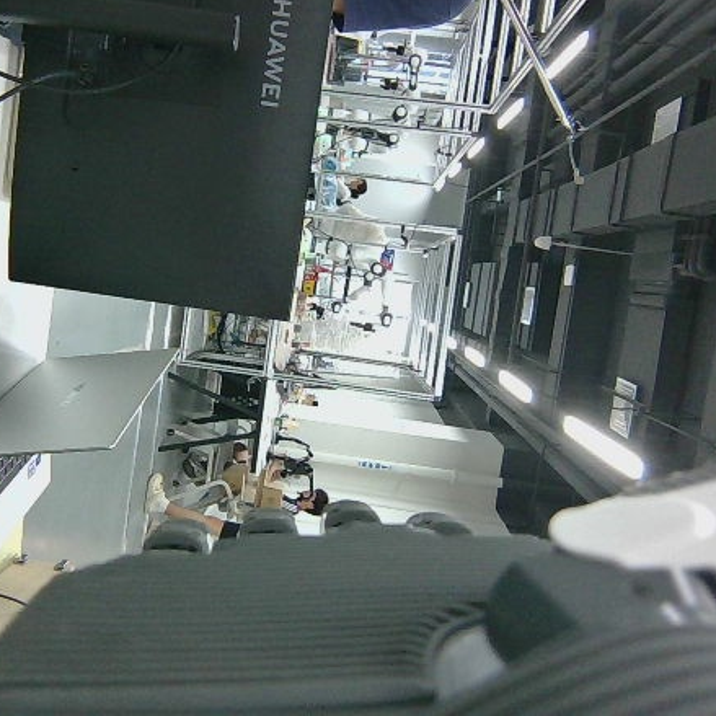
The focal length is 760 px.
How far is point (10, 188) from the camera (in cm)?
88.3
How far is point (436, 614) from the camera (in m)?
0.090
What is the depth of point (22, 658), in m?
0.085
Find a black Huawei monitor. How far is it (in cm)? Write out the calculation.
Location: (175, 113)
Endpoints: (20, 86), (314, 127)
Size in pixels = sqrt((314 - 20)^2 + (127 - 86)^2) = 297 px
Physical size: about 31.4 cm
Distance from the camera = focal length * physical size / size in pixels = 760 * 31.4 / 297 = 80.4 cm
